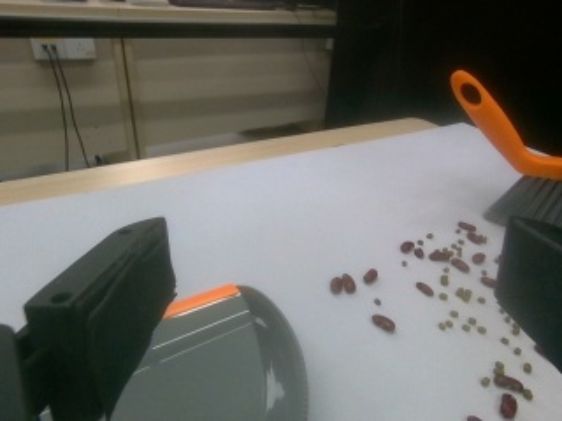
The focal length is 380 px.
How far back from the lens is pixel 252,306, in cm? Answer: 25.0 centimeters.
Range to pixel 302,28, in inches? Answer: 50.1 inches.
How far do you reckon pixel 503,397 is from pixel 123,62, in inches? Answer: 56.3 inches.
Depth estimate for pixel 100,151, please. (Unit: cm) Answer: 140.8 centimeters.
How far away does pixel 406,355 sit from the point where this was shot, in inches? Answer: 9.3 inches.
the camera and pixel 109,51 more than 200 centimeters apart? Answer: No.
